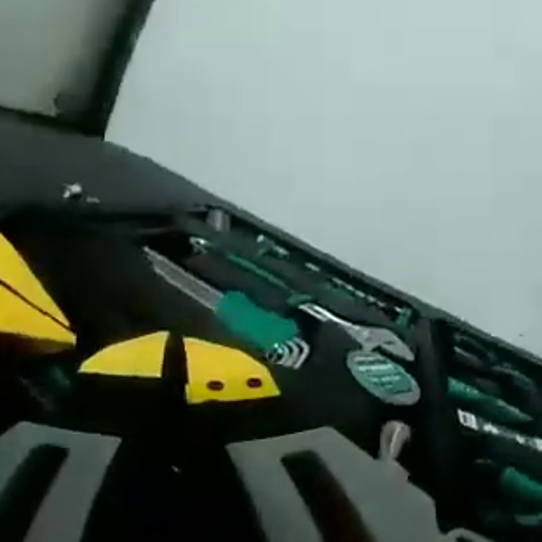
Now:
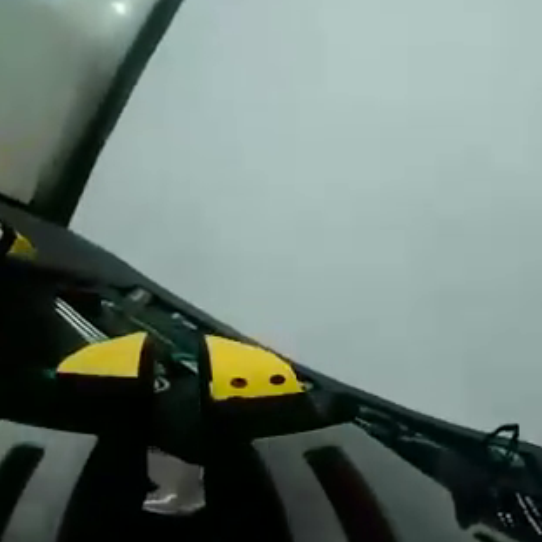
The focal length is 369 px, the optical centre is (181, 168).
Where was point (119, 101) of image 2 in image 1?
[145, 0]
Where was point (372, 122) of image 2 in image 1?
[430, 18]
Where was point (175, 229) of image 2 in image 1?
[224, 132]
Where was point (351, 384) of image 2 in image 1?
[418, 295]
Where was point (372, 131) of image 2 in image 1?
[431, 27]
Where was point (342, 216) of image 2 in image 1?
[406, 116]
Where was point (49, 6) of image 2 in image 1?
out of view
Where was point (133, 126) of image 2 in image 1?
[164, 24]
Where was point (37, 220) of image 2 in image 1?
[72, 138]
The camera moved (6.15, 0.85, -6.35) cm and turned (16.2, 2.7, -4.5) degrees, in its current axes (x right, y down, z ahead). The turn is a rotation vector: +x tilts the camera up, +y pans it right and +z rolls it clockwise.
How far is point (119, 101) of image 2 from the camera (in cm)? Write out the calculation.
Same point in image 1: (145, 0)
Lens distortion: too large to triangulate
Estimated depth ≈ 100.1 cm
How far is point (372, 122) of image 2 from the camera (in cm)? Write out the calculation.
Same point in image 1: (430, 18)
Lens distortion: too large to triangulate
Estimated depth ≈ 62.1 cm
